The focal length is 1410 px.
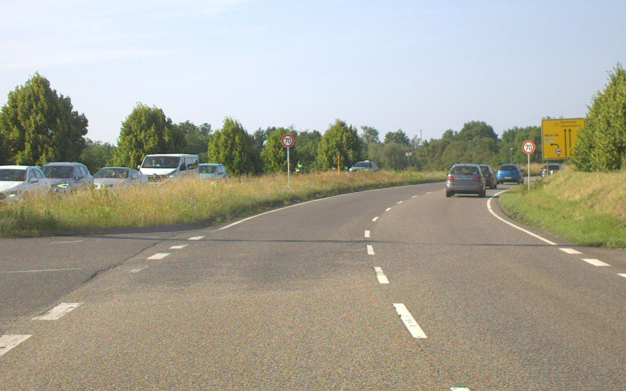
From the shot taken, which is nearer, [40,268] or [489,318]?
[489,318]

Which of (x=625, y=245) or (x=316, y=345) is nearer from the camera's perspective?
(x=316, y=345)

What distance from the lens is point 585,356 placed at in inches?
460

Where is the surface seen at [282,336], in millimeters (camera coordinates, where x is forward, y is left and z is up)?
(12474, 271, -1240)

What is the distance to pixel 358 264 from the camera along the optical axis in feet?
71.9

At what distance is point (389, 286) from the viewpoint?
59.2 feet

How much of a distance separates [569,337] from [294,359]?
10.1 feet

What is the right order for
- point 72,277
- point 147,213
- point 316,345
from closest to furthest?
point 316,345
point 72,277
point 147,213

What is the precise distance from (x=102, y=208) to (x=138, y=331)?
17959mm

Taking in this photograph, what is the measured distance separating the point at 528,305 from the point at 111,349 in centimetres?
587

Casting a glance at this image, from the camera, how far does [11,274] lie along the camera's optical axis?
749 inches

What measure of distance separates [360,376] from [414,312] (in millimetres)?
4513

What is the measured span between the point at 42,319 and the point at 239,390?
4.68m

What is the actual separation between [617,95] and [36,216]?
5252cm

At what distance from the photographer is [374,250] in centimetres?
2542

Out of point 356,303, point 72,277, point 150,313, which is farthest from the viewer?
point 72,277

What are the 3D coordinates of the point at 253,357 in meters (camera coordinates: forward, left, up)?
(11.20, 0.47, -1.28)

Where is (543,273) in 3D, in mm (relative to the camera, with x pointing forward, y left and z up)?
(20438, -3336, -1128)

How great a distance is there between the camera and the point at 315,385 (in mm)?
9839

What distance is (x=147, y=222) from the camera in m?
31.0

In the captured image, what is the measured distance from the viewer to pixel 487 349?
1176 cm

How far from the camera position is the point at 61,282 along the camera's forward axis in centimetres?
1806

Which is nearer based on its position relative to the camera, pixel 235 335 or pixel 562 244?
pixel 235 335
